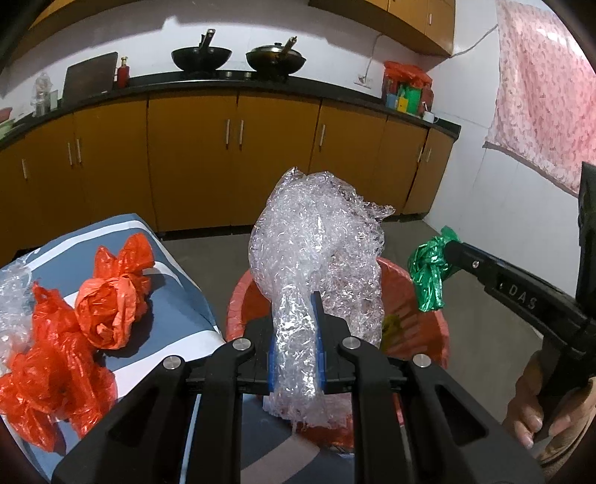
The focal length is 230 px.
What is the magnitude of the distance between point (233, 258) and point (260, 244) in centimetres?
94.2

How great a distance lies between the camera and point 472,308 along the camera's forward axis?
96.1cm

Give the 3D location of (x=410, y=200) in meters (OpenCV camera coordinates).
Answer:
(0.810, -0.293, 1.486)

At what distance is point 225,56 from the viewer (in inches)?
31.41

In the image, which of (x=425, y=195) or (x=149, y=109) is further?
(x=425, y=195)

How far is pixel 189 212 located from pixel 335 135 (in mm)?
790

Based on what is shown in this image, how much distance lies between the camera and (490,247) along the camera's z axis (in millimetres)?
1157

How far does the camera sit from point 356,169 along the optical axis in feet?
3.909

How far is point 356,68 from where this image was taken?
130.9 centimetres

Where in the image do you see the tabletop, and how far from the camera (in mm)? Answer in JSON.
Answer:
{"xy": [175, 313], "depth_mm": 209}

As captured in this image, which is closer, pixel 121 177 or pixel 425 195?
pixel 121 177

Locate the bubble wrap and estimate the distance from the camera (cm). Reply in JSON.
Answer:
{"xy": [317, 257], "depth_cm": 13.0}

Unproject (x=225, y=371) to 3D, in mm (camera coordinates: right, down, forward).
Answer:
(-23, 41, 62)

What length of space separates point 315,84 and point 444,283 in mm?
1513

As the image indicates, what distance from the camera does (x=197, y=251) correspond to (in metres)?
1.039

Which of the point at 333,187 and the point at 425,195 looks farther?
the point at 425,195

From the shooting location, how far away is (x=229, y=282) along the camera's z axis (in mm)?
920

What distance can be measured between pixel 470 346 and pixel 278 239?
1.133 metres

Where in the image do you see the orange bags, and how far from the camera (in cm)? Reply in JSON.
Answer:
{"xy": [112, 298], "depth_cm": 14.5}

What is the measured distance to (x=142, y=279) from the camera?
0.645 feet
